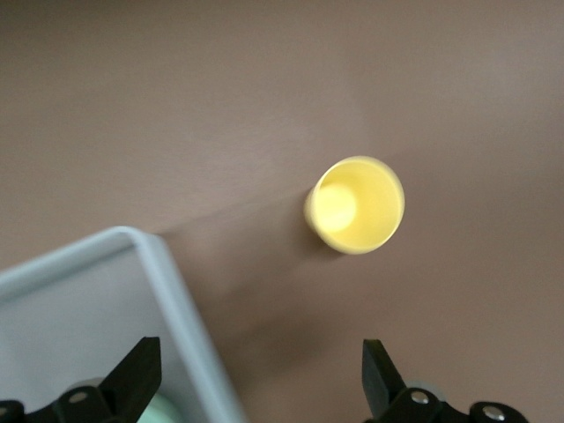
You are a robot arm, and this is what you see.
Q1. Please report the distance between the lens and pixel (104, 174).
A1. approximately 320 mm

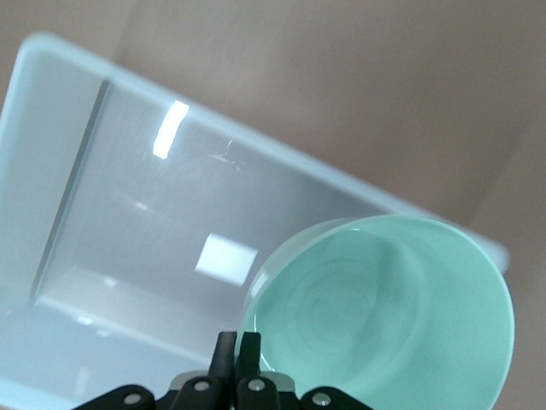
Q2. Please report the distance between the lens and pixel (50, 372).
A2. approximately 286 mm

